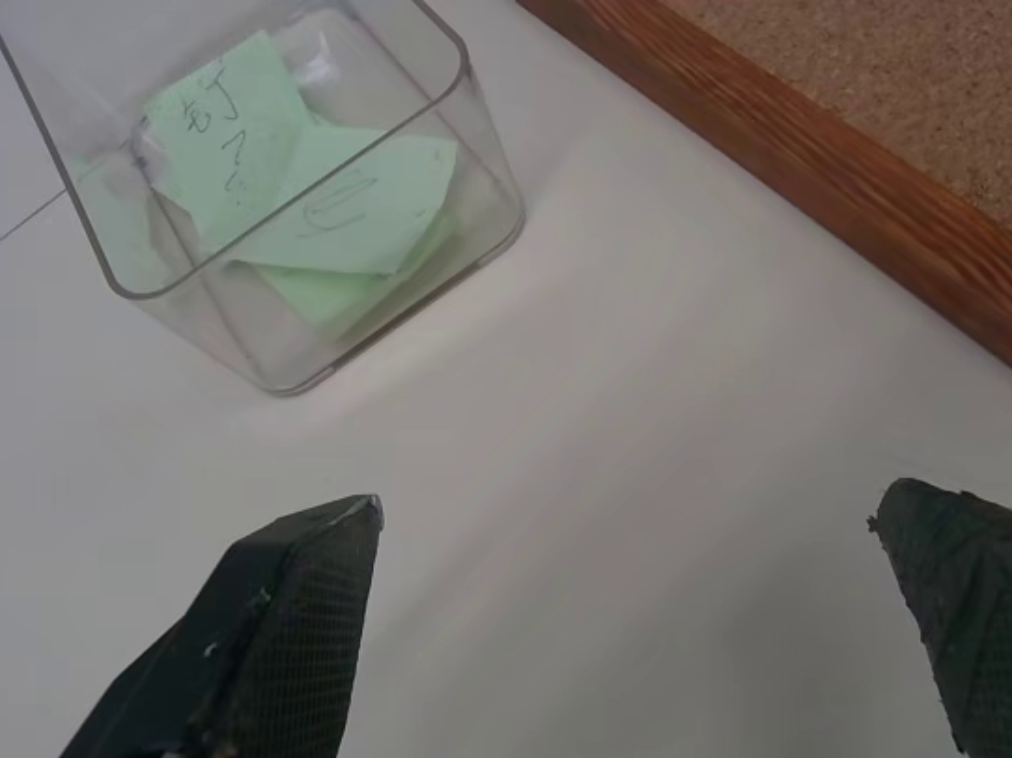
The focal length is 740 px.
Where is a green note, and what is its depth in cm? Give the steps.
Location: (228, 126)
Endpoints: (160, 188), (304, 100)
Apparent size = √((304 − 160)² + (188 − 100)²) = 169 px
Physical size ≈ 5.3 cm
Distance from the camera = focal length × physical size ÷ apparent size = 740 × 5.3 ÷ 169 = 23.2 cm
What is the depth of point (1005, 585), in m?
0.073
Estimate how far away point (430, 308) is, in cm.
20.7
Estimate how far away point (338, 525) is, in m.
0.086
